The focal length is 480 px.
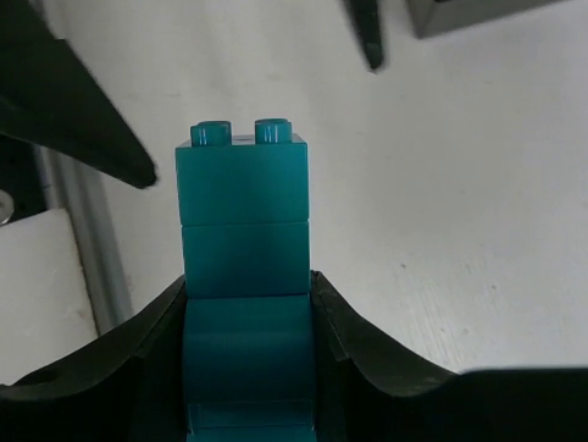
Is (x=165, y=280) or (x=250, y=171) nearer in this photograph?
(x=250, y=171)

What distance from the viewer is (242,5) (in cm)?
40.6

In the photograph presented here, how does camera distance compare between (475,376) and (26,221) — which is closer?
(475,376)

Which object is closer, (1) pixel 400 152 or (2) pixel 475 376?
(2) pixel 475 376

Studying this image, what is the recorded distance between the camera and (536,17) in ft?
1.306

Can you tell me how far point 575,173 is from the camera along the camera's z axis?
38.4 cm

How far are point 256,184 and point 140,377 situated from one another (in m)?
0.052

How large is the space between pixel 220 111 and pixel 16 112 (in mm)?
277

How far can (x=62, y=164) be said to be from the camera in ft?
1.299

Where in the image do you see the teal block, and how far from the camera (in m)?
[245,243], 0.117 m

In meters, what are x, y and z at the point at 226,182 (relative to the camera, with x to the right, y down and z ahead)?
(-0.016, -0.009, 0.114)

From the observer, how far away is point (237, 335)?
11.4 cm

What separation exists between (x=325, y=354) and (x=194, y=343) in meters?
0.034

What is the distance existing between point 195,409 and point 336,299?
42 millimetres

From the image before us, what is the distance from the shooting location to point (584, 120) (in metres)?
0.388

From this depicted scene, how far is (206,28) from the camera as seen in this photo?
40.4 cm

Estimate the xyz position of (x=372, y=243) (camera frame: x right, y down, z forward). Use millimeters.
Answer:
(61, 18, 381)

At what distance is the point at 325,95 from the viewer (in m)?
0.395
